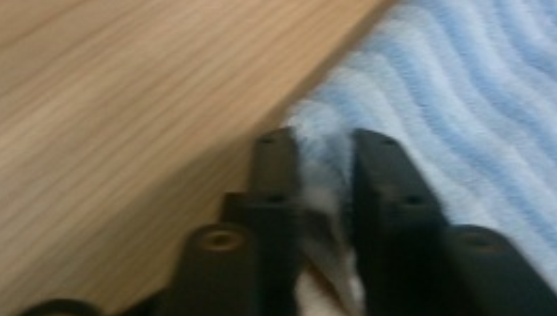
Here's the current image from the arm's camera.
What is the depth value of pixel (438, 233)? Roughly is fine. Spell it out. Answer: Seventy-three millimetres
What is the depth value of the towel at (551, 112)? Roughly is fine. Spell it out. Answer: One hundred forty-one millimetres
What is the depth value of pixel (35, 250)? Roughly is fine. Spell it out. Answer: Ninety-eight millimetres
What is the depth value of pixel (470, 122)? Roughly is fine. Spell it out. Answer: One hundred thirty millimetres
